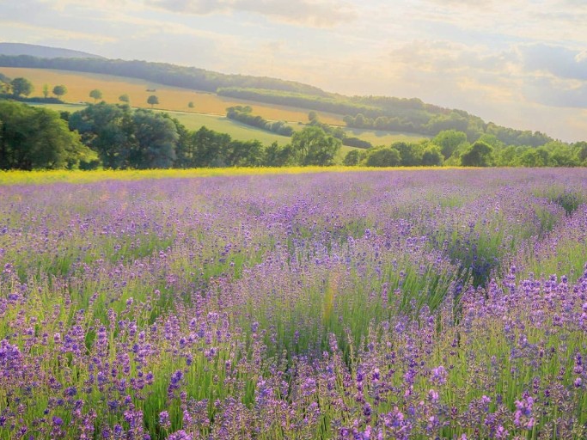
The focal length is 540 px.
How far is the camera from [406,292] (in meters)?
4.91

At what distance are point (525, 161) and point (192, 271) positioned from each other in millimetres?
64082

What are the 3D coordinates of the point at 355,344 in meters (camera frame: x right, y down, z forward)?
(0.46, 0.92, 3.96)

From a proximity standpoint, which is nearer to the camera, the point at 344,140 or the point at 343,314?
the point at 343,314

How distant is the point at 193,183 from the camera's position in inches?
508

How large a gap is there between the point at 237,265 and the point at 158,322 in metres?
1.68

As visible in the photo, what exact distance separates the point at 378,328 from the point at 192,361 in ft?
4.34

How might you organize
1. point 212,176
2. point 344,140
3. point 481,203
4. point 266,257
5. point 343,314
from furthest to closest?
point 344,140 > point 212,176 > point 481,203 > point 266,257 > point 343,314

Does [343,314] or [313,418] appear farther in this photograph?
[343,314]

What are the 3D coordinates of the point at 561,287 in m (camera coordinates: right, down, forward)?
(1.60, 0.40, 3.18)

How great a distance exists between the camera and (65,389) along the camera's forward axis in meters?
2.42

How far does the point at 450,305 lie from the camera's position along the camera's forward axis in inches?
142

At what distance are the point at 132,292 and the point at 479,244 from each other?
4207 mm

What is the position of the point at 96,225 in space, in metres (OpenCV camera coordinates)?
(-2.49, 0.07, 6.83)

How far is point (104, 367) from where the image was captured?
105 inches

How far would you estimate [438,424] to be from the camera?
176 centimetres

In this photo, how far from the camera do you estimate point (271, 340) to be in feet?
12.3

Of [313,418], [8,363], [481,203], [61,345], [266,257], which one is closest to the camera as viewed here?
[313,418]

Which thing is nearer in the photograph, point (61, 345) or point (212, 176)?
point (61, 345)

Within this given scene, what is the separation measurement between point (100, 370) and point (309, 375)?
1.22 meters

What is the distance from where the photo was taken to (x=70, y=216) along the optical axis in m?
7.55

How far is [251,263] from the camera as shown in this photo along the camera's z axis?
5.37m

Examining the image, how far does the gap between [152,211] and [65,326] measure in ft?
13.6
